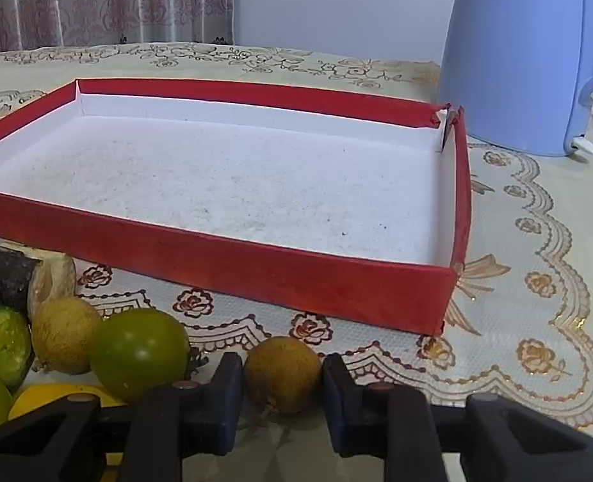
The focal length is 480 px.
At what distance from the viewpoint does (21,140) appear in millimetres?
323

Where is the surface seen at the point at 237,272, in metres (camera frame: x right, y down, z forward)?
(-0.024, 0.013, 0.194)

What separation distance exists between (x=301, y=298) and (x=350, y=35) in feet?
3.560

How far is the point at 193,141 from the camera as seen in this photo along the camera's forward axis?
332 mm

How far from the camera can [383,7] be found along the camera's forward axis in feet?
3.386

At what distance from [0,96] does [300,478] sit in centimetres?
53.1

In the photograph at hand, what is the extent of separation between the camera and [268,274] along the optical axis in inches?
7.50

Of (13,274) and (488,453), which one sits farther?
(13,274)

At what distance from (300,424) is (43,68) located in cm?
58.7

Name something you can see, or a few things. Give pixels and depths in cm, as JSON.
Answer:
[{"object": "brown round fruit", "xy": [282, 372], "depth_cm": 13.6}, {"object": "blue kettle", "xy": [528, 29], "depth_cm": 32.6}]

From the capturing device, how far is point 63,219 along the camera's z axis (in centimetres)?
20.4

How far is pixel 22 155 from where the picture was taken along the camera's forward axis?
0.318m

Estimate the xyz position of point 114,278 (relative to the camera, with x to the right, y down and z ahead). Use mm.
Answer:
(-86, 17, 213)

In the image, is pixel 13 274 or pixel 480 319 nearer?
pixel 13 274

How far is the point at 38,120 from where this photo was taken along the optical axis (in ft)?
1.108

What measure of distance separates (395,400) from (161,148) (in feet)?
0.918

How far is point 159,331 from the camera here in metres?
0.149

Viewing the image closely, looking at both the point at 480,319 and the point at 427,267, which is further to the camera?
the point at 480,319
